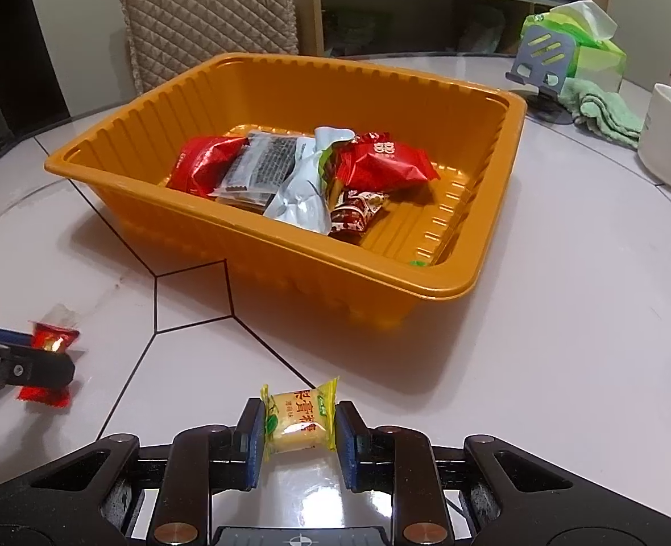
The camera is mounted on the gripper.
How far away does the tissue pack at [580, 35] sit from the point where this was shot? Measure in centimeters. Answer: Roughly 41.6 centimeters
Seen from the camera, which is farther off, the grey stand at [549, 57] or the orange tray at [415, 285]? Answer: The grey stand
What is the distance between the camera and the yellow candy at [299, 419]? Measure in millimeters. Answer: Roughly 140 millimeters
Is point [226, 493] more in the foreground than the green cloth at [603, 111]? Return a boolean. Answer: True
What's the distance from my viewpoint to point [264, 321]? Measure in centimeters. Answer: Roughly 22.3 centimeters
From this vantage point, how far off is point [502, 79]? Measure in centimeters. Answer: Roughly 48.5 centimeters
